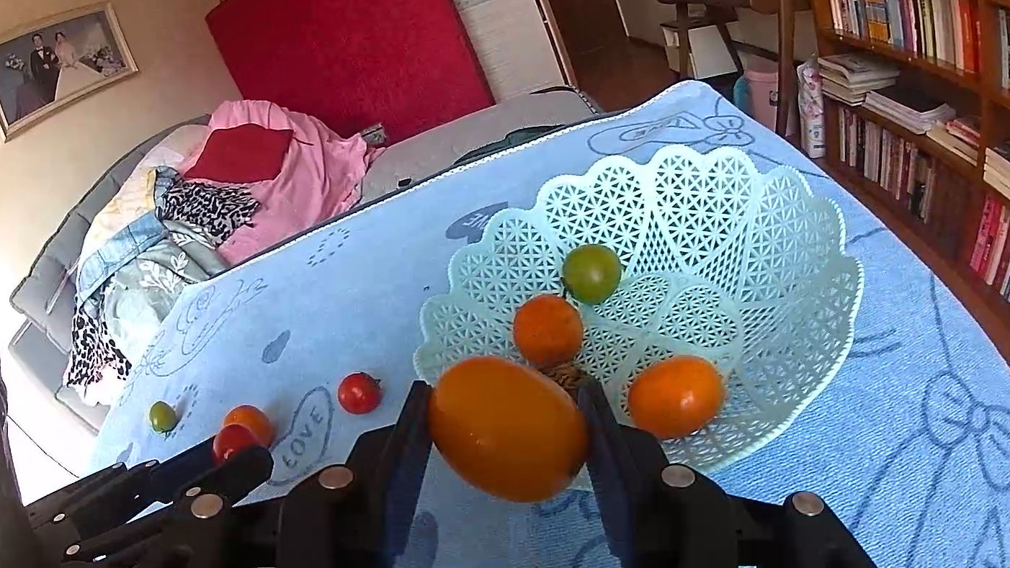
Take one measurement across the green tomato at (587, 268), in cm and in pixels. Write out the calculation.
Actual size ≈ 3.4 cm
Edges: (570, 251), (612, 292)
Size in pixels = √((612 - 570)² + (292 - 251)²) = 59 px
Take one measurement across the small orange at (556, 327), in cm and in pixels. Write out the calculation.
Actual size ≈ 3.7 cm
Edges: (513, 338), (581, 321)
Size in pixels = √((581 - 513)² + (338 - 321)²) = 70 px
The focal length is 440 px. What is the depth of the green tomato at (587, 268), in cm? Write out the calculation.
Distance from the camera = focal length × actual size / size in pixels = 440 × 3.4 / 59 = 25.4 cm
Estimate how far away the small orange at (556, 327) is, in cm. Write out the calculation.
Distance from the camera = focal length × actual size / size in pixels = 440 × 3.7 / 70 = 23.3 cm
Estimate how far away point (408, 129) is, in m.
2.970
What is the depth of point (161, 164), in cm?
153.9
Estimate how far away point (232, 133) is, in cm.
168.1
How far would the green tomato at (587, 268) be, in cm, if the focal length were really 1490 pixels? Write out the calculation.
Distance from the camera = focal length × actual size / size in pixels = 1490 × 3.4 / 59 = 85.9 cm
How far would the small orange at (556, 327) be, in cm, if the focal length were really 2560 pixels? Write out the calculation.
Distance from the camera = focal length × actual size / size in pixels = 2560 × 3.7 / 70 = 135.3 cm
